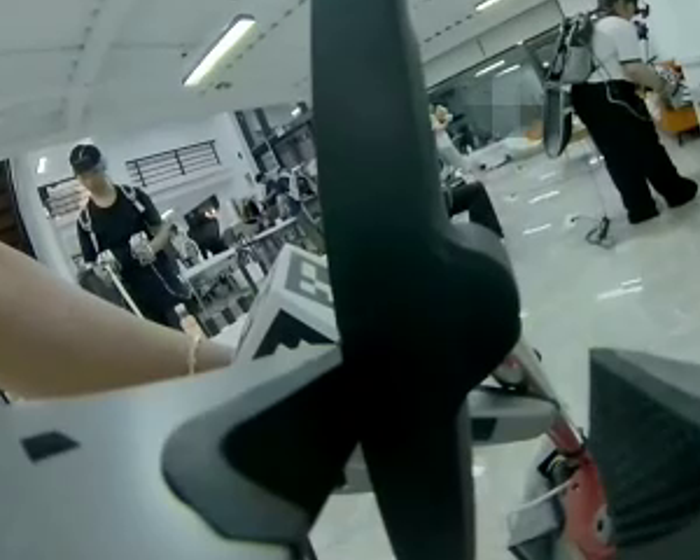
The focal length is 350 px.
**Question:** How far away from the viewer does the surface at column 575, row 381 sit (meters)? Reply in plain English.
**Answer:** It's roughly 1.07 meters from the lens.

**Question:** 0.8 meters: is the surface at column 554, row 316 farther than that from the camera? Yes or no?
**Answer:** Yes.

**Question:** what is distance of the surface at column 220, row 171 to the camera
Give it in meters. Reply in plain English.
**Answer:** Its depth is about 5.79 meters.

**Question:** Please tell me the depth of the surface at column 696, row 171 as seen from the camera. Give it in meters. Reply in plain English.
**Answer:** 1.52 meters.

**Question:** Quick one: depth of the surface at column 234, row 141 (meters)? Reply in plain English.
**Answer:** Maybe 5.82 meters.

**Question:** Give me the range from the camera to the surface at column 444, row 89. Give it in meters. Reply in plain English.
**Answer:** Roughly 4.20 meters from the viewpoint.

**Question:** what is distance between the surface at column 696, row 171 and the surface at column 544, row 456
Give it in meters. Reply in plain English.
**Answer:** The distance is about 2.38 meters.

